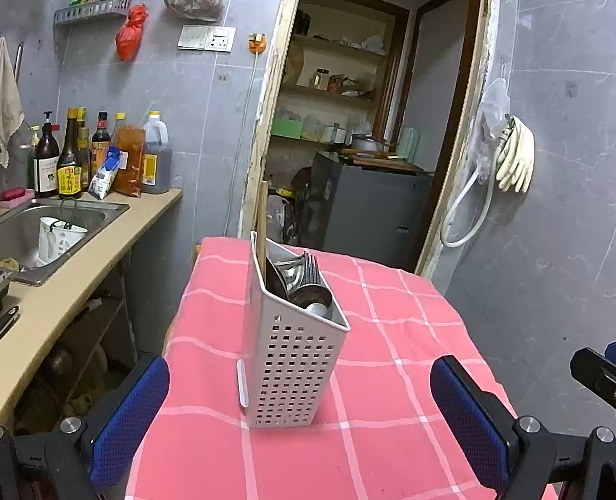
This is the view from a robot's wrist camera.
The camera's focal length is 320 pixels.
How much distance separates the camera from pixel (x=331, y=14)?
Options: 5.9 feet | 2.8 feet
5.9 feet

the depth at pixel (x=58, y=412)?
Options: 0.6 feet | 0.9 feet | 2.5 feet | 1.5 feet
1.5 feet

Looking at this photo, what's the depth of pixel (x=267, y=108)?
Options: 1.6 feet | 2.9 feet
2.9 feet

